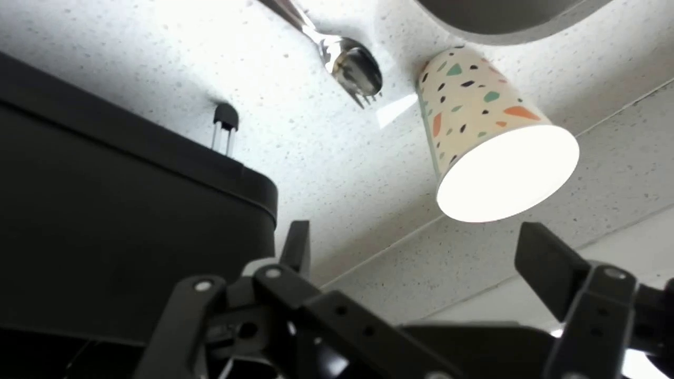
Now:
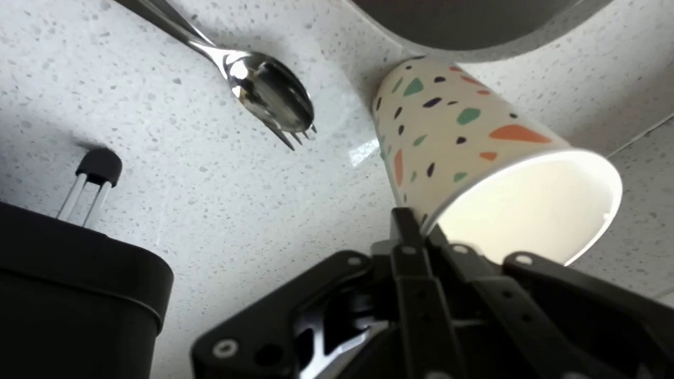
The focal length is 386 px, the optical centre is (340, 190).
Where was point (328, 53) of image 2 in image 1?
[394, 37]
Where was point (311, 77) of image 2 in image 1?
[380, 54]
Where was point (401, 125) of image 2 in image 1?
[443, 96]
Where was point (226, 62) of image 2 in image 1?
[324, 44]
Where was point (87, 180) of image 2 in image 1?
[221, 126]
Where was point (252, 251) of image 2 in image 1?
[315, 187]
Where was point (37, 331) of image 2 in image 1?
[223, 216]
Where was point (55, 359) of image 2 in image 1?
[235, 232]
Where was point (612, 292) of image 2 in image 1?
on the gripper
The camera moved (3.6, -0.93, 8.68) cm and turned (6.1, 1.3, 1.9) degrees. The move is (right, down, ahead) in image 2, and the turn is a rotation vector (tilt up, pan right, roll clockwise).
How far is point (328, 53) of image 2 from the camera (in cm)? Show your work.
In image 1: (394, 37)
Lens distortion: small
Without the rotation = (394, 37) rotated by (-6.1, -1.3, -1.9) degrees = (379, 82)
Disparity in x = 379 − 328 = 51 px
Pixels from centre = 379 − 340 = 39 px
Depth = (focal length × move right − pixels from centre × move ahead) / disparity = (386 × 3.6 − 39 × 8.68) / 51 = (1389.6 − 338.52) / 51 = 1051.08 / 51 = 20.6 cm
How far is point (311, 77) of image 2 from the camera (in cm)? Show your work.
In image 1: (380, 54)
Lens distortion: small
Without the rotation = (380, 54) rotated by (-6.1, -1.3, -1.9) degrees = (366, 98)
Disparity in x = 366 − 311 = 55 px
Pixels from centre = 366 − 340 = 26 px
Depth = (focal length × move right − pixels from centre × move ahead) / disparity = (386 × 3.6 − 26 × 8.68) / 55 = (1389.6 − 225.68) / 55 = 1163.92 / 55 = 21.2 cm
